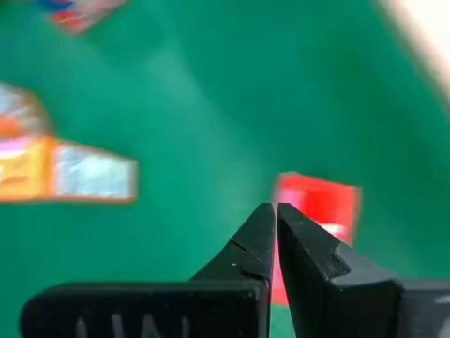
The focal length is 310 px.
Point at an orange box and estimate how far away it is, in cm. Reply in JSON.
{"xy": [24, 168], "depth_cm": 20.6}
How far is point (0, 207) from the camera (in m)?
0.350
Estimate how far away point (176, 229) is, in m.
0.308
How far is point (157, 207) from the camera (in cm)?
31.5
